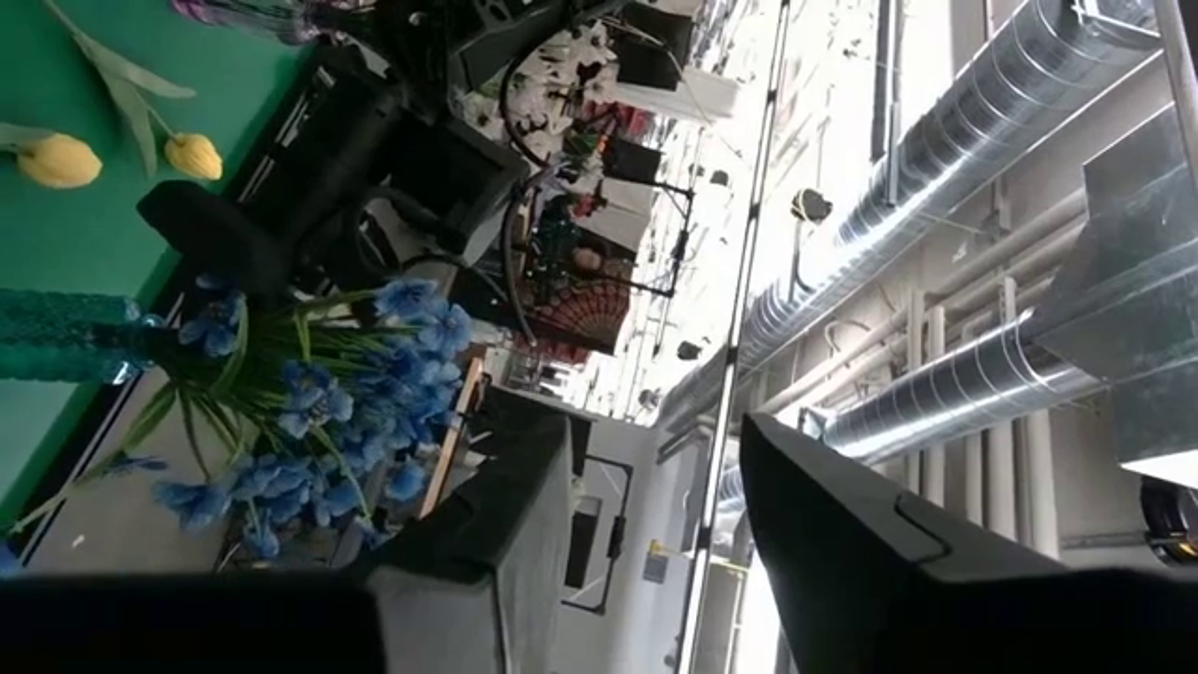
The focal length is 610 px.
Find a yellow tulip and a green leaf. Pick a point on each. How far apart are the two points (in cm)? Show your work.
Yellow tulip: pixel (57, 160), depth ≈ 38.7 cm
Green leaf: pixel (234, 362), depth ≈ 35.7 cm
Offset in the image plane ≈ 18.4 cm
Depth offset = 38.7 − 35.7 = 3.0 cm
Total distance = √(offset in the image plane² + depth offset²) = √(18.4² + 3.0²) = 18.6 cm
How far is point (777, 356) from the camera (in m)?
4.338
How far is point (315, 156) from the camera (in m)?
0.362
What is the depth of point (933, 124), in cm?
264.5
